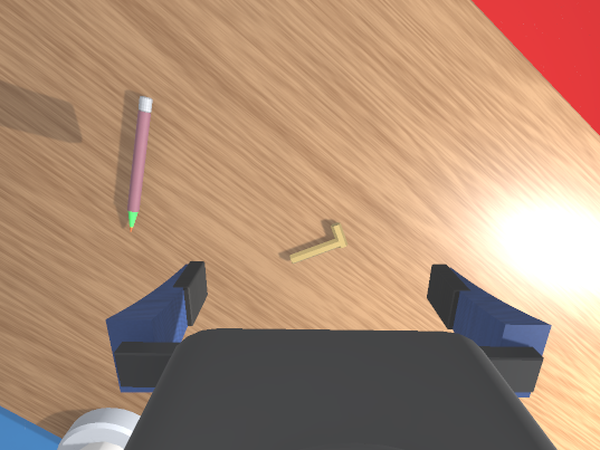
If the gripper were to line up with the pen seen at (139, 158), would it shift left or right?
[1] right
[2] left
2
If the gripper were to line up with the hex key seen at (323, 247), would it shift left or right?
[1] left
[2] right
2
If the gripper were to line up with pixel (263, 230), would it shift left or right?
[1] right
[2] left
2
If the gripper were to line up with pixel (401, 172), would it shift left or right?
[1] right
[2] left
1
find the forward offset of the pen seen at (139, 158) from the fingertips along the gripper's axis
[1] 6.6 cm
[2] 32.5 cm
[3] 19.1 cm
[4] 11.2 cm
4
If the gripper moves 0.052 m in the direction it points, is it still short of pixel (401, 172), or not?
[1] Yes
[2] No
1
